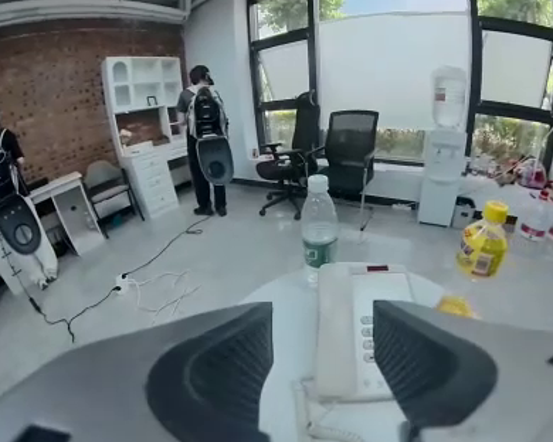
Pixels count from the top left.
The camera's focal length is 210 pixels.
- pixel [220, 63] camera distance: 2.46 m
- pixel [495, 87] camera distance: 1.10 m
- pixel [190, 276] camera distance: 1.55 m
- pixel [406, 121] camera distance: 1.82 m
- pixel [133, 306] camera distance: 1.36 m
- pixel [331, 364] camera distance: 0.27 m
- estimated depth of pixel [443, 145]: 1.28 m
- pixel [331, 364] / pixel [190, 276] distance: 1.48 m
